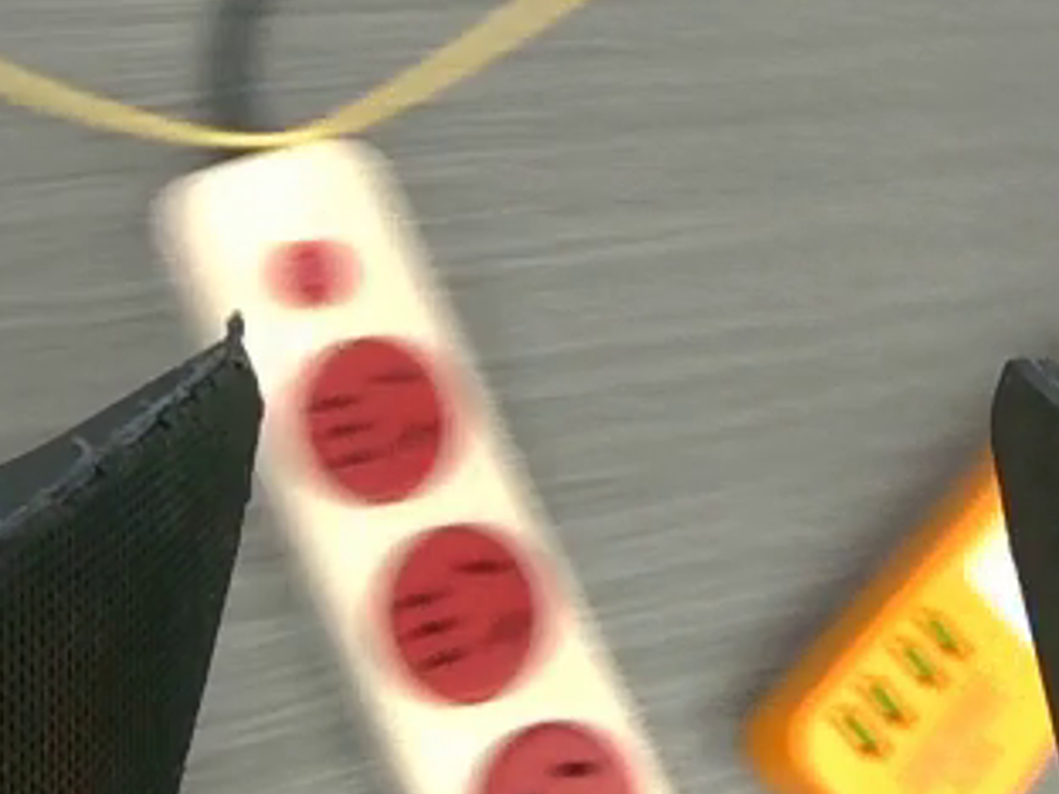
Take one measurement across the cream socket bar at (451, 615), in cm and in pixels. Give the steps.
True span ≈ 4.9 cm
Edges: (348, 663), (567, 563)
Span in the image = √((567 - 348)² + (663 - 563)²) = 241 px
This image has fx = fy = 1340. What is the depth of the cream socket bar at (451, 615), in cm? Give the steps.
Distance from the camera = focal length × true span / span in the image = 1340 × 4.9 / 241 = 27.2 cm
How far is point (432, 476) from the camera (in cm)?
28.3
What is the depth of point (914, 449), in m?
0.359
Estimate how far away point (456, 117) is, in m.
0.353
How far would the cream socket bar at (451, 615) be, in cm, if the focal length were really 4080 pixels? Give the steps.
Distance from the camera = focal length × true span / span in the image = 4080 × 4.9 / 241 = 83.0 cm
